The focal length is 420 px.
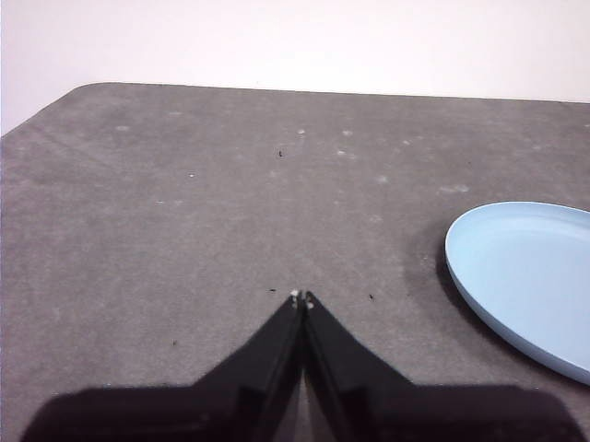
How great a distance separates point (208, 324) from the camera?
275 mm

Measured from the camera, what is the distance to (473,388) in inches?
2.25

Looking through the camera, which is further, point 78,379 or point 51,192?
point 51,192

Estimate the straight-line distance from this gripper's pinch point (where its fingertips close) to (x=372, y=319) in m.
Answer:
0.17

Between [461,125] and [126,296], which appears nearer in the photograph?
[126,296]

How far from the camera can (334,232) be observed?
37.3cm

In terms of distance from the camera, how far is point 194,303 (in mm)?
289

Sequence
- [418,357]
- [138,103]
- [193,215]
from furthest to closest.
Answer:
[138,103] → [193,215] → [418,357]

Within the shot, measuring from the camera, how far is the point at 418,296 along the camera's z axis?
12.20 inches

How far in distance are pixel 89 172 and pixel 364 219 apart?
0.29 m

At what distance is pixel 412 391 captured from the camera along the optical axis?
0.185 ft

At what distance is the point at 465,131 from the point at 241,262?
1.429 feet

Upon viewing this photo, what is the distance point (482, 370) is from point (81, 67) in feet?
2.45

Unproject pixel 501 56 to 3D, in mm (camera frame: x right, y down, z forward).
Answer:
(342, -285, 726)

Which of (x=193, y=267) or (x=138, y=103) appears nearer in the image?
(x=193, y=267)

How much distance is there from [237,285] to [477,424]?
0.871 feet

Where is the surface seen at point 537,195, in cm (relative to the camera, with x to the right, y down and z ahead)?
(25.5, -2.8, 45.6)

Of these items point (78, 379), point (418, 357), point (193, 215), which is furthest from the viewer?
point (193, 215)

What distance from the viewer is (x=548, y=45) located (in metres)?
0.72

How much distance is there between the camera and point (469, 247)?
0.35 m

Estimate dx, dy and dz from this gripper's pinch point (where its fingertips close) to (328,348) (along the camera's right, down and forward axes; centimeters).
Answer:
(0.6, 0.1, -4.0)

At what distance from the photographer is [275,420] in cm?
8.3

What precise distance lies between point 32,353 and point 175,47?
582mm

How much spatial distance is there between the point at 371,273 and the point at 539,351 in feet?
0.41

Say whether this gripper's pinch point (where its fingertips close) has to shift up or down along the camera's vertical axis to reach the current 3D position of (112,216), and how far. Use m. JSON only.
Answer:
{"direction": "up", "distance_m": 0.031}

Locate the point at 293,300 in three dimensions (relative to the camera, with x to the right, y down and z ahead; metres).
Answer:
(-0.003, 0.024, 0.124)

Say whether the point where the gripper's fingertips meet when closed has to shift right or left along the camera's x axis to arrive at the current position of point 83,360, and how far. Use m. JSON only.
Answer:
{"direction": "left", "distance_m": 0.128}
